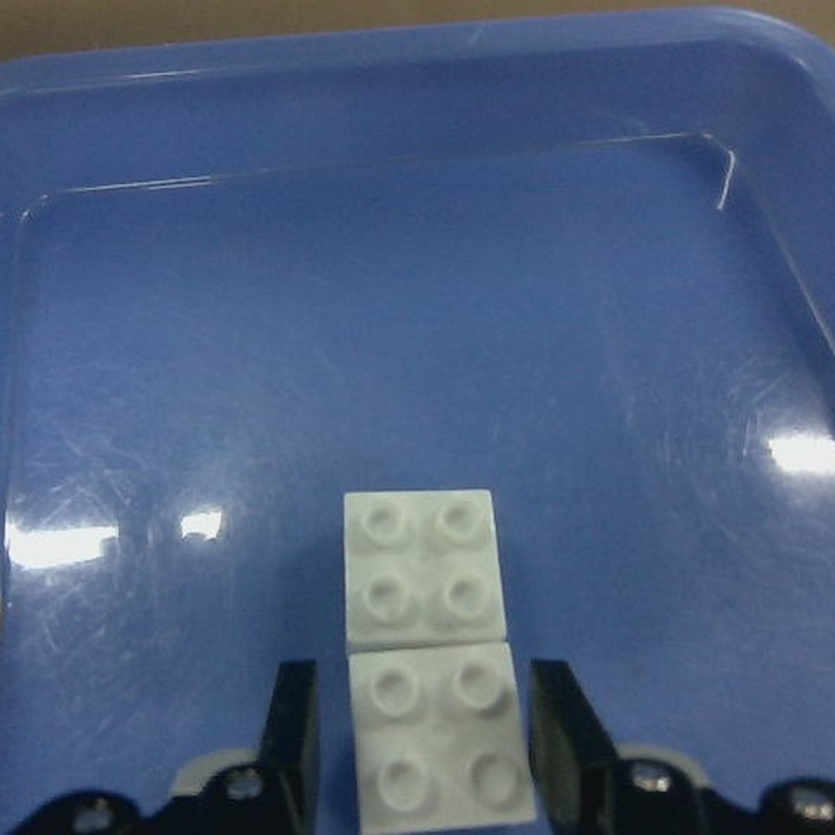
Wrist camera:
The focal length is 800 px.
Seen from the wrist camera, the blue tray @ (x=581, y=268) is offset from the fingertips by 2in right.
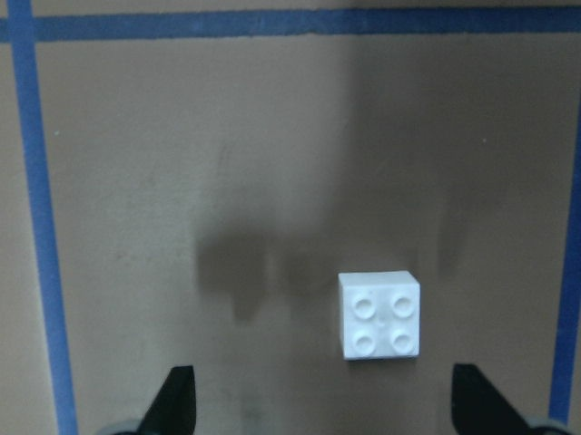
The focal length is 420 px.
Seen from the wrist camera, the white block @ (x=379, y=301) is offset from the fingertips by 1in right.
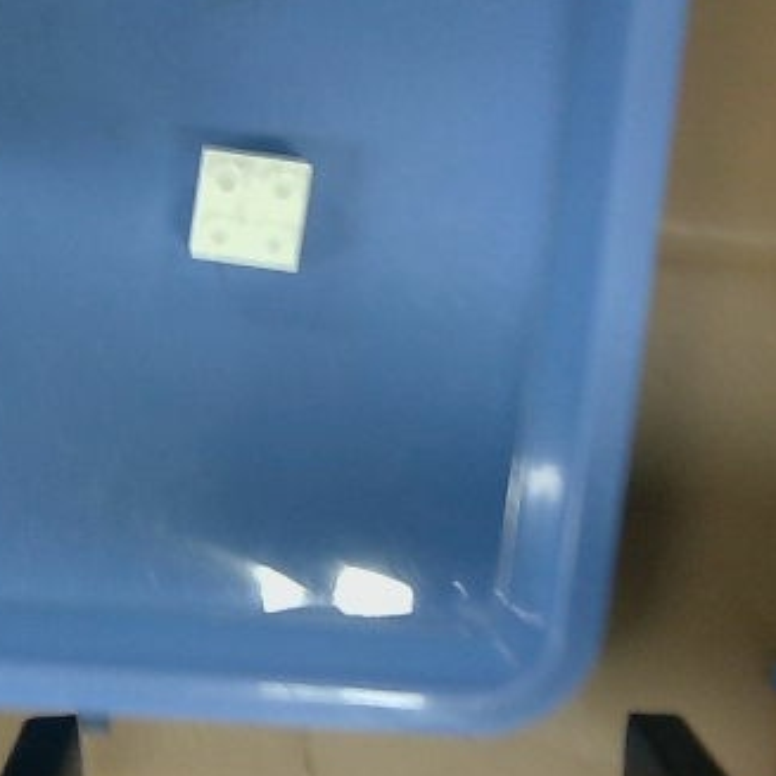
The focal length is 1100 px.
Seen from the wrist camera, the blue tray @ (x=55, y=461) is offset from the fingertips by 3in left.
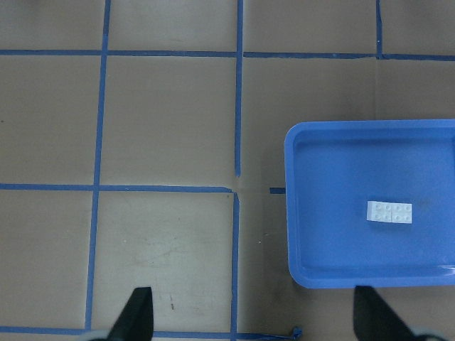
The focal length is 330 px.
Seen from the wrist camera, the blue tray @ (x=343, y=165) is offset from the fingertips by 7in right.
